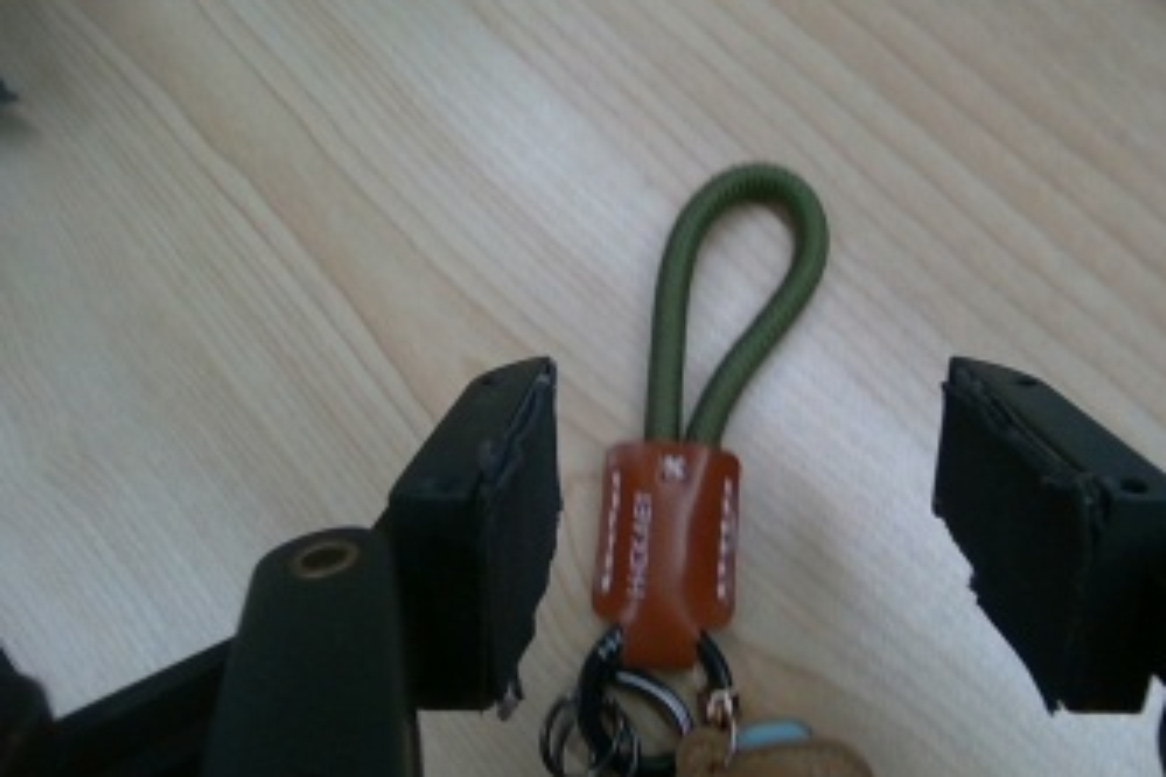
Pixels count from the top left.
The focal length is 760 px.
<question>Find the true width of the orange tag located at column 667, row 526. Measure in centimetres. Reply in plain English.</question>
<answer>The breadth of the orange tag located at column 667, row 526 is about 2.5 centimetres.</answer>
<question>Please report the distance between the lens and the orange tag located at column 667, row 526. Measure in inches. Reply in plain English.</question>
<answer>From the lens, the orange tag located at column 667, row 526 is about 5.4 inches away.</answer>
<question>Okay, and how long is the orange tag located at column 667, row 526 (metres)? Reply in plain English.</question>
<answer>The maximum extent of the orange tag located at column 667, row 526 is roughly 0.040 metres.</answer>
